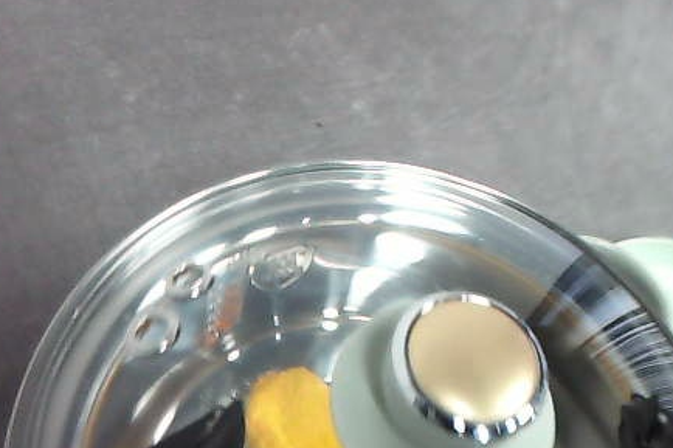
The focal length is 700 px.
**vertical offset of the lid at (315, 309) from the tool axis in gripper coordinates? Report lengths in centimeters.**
Down 5.6 centimeters

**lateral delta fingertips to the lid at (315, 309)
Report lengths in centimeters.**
Left 5.6 centimeters

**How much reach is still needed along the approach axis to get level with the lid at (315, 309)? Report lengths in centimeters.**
18.7 centimeters

